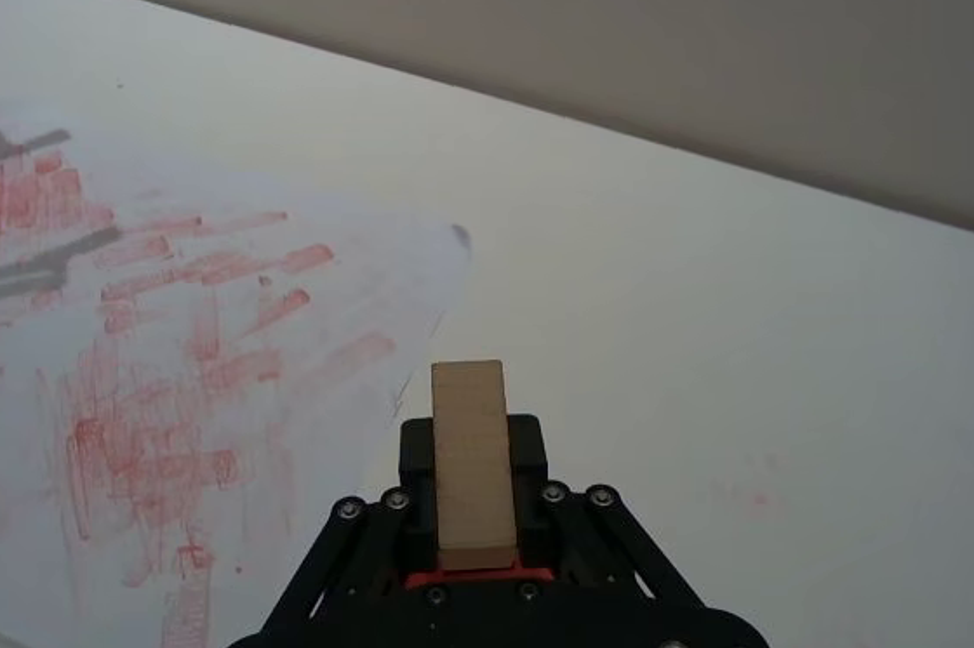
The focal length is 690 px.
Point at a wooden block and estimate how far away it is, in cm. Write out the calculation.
Position in the image: (472, 464)
Edge pixels: (433, 467), (510, 464)
Size in the image = sqrt((510 - 433)^2 + (467 - 464)^2) = 77 px
True size: about 1.7 cm
Distance = focal length * true size / size in the image = 690 * 1.7 / 77 = 15.2 cm
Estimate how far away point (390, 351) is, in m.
0.254
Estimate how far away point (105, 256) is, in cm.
27.7
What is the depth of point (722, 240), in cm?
28.7
